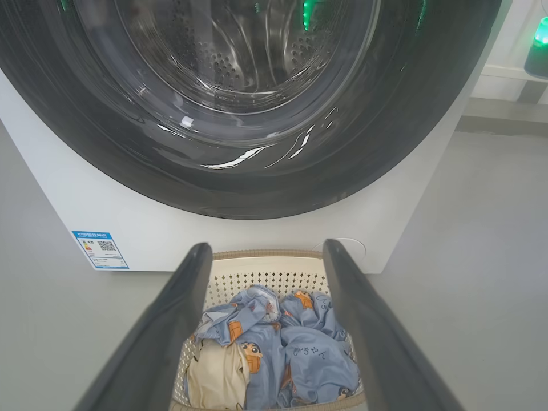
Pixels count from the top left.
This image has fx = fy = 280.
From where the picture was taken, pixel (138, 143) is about 33.1cm away.
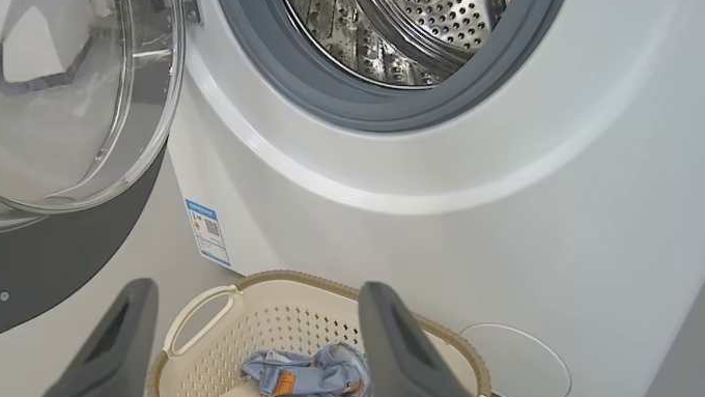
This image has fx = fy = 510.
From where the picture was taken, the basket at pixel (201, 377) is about 50.8cm away.
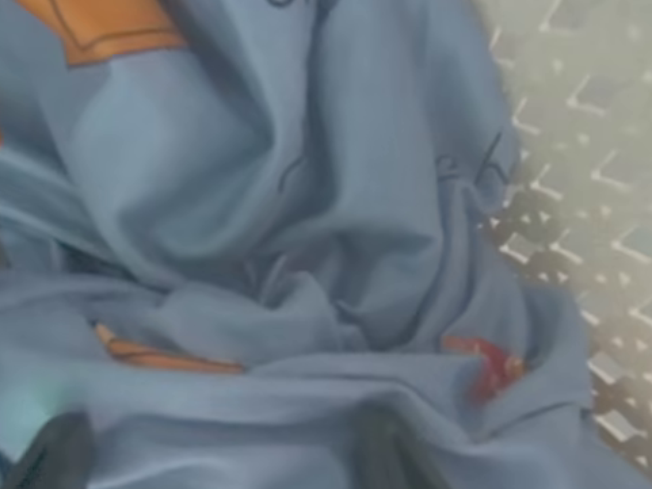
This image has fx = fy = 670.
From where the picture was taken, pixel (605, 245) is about 19.2cm away.
